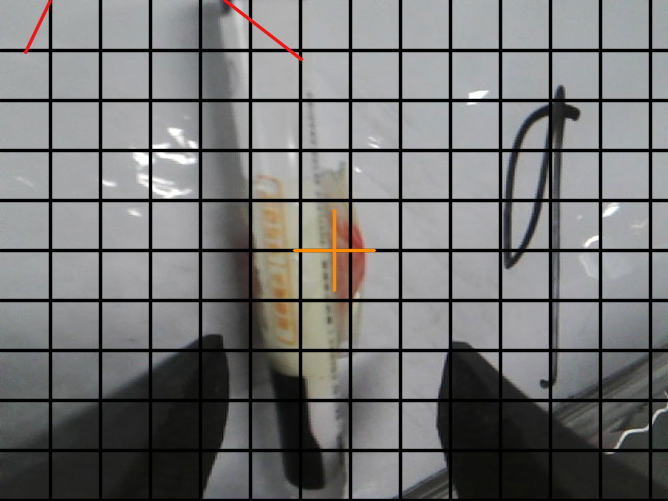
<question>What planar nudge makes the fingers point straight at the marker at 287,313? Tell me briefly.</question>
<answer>It needs 0.9 cm to the left and 2.2 cm up.</answer>
